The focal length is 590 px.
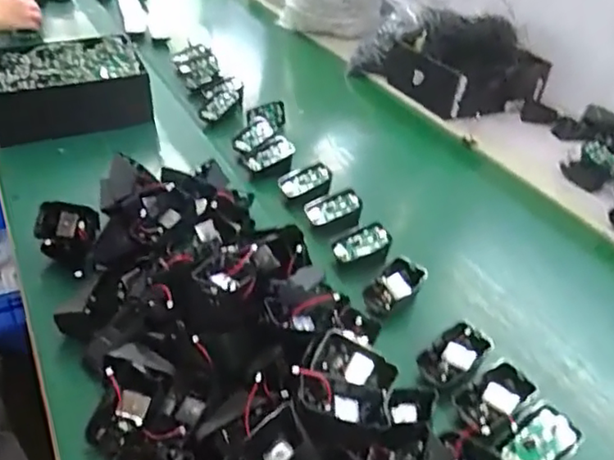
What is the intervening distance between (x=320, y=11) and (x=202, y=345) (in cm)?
103.1

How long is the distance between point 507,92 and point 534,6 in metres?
0.607

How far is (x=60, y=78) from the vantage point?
3.082ft

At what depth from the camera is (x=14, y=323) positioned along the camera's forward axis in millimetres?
915

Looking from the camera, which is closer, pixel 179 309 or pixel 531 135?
pixel 179 309

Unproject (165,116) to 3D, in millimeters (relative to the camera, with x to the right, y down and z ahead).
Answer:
(-365, -292, 1529)

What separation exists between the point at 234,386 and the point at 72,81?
0.630 metres

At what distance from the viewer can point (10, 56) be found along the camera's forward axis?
0.972 m

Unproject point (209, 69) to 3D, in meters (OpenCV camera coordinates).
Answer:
(-0.181, -0.299, 1.104)

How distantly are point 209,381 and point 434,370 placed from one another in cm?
21.6

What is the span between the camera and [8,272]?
1050mm

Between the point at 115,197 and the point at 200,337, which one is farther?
the point at 115,197

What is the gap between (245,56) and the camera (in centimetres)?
176.9

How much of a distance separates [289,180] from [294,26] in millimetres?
738

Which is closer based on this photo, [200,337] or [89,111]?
[200,337]

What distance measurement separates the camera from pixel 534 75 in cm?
110.3

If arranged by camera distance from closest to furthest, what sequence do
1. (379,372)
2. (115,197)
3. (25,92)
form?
(379,372)
(115,197)
(25,92)

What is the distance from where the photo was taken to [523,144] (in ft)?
3.358

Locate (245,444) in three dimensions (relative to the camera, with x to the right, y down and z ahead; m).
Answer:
(-0.045, 0.157, 0.435)

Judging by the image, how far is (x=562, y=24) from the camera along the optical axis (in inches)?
61.37

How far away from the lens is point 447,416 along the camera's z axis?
0.555m

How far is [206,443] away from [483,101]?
875 mm

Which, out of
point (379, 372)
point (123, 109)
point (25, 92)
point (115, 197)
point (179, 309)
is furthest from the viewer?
point (123, 109)
